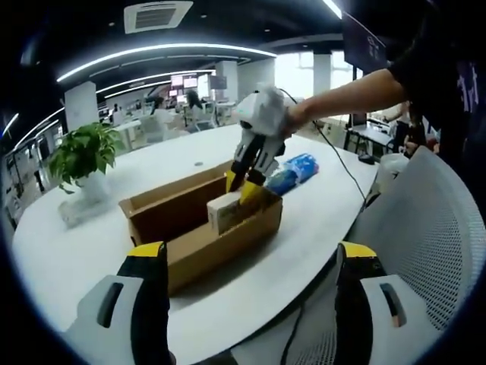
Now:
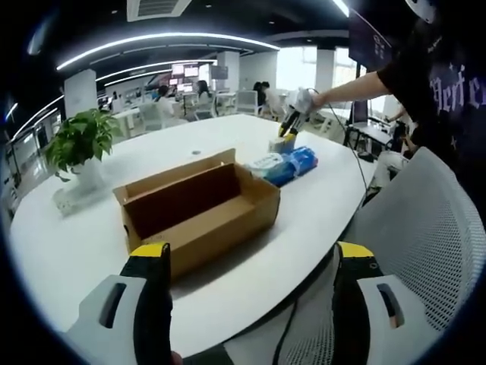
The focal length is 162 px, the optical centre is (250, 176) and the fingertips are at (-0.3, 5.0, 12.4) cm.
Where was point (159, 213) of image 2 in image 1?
[165, 224]
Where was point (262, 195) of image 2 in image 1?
[264, 204]
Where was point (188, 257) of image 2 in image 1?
[192, 267]
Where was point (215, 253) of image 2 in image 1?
[219, 262]
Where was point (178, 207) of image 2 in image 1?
[183, 218]
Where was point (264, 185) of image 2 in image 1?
[266, 193]
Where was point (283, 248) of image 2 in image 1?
[287, 254]
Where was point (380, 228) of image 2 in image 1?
[382, 229]
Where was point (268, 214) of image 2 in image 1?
[271, 222]
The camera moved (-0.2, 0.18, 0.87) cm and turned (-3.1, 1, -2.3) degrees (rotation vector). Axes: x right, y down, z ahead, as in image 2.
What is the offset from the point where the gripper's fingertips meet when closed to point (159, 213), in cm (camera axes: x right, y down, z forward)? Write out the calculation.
Same point in image 1: (165, 224)
Lens distortion: too large to triangulate
Depth by eye: about 30.7 cm
Right of the camera: about -19.7 cm
Down from the camera: about 7.9 cm
From the fingertips = (right, down, depth) - fingertips = (-19.7, 7.9, 30.7) - (-0.3, 5.0, 12.4) = (-19.4, 2.9, 18.3) cm
Would the fingertips close on that exact spot? no
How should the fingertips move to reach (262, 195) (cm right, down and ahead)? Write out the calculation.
Same point in image 1: (264, 204)
Lens distortion: small
With the camera's turn undone = (264, 204) rotated by (3.1, -1, 2.3) degrees = (260, 195)
Shift in x = 260 - 262 = -2 px, too small to triangulate
Depth by eye: about 36.6 cm
Right of the camera = (x - centre x) * depth / focal length = (262 - 250) * 36.6 / 162 = 2.7 cm
Down from the camera = (y - centre y) * depth / focal length = (195 - 176) * 36.6 / 162 = 4.3 cm
From the fingertips = (right, down, depth) - fingertips = (2.7, 4.3, 36.6) - (-0.3, 5.0, 12.4) = (3.0, -0.7, 24.2) cm
Would the fingertips close on that exact spot? no
